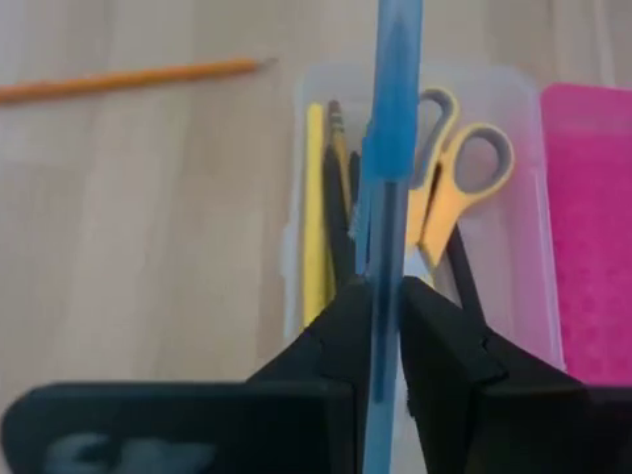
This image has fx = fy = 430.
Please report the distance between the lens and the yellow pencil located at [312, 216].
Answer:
22.7 cm
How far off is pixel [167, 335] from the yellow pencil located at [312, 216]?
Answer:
9.4 cm
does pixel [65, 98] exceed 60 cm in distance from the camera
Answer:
no
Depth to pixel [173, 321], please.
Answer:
22.0 cm
